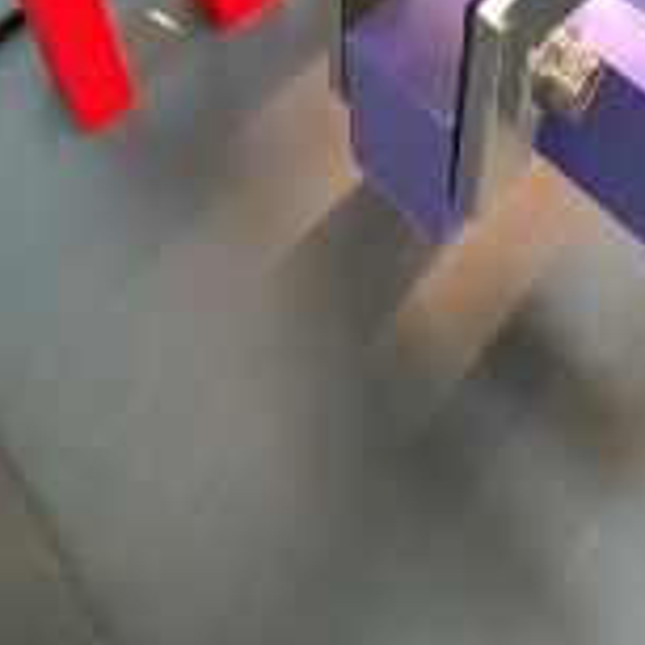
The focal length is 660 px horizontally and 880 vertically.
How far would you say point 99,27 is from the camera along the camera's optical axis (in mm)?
233

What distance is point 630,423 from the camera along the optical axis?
18.8 centimetres

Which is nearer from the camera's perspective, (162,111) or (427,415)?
(427,415)

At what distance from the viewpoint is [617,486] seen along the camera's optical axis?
18.1 centimetres

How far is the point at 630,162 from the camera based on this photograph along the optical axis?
0.145 metres

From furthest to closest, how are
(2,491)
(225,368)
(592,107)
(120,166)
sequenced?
(120,166), (225,368), (2,491), (592,107)

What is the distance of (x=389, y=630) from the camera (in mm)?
173

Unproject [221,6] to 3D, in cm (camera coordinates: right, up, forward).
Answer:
(-4.0, 9.5, 26.3)

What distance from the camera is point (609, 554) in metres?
0.174

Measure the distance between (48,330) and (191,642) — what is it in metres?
0.089

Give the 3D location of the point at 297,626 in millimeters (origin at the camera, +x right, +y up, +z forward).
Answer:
(-6, -58, 175)

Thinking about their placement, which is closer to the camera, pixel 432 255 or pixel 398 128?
pixel 398 128

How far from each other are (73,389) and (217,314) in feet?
0.149

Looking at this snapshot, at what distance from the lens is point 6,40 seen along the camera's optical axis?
0.908 feet

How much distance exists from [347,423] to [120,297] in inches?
3.21

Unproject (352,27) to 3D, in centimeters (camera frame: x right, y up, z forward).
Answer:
(0.7, 5.3, 15.3)

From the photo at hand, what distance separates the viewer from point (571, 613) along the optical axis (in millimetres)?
170

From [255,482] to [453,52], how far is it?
104 mm

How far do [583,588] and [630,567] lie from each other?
14 mm

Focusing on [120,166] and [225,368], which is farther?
[120,166]

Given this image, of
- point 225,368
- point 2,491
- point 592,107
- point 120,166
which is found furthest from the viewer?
point 120,166

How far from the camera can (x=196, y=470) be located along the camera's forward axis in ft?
0.638

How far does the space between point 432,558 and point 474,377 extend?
1.71 inches
